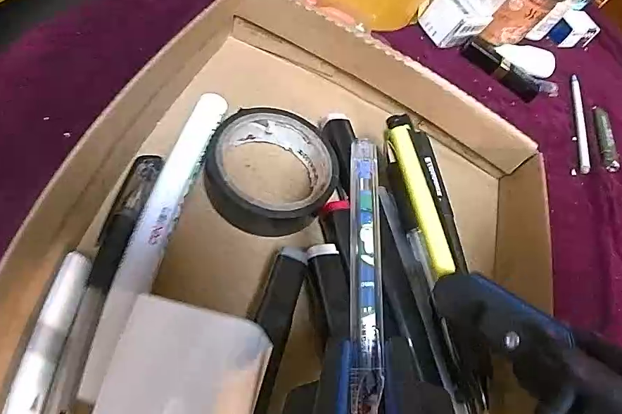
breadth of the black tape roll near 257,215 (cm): 5.6
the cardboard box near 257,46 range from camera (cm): 23.2
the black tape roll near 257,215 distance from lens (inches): 6.7
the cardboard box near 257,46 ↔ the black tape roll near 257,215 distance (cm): 12.2
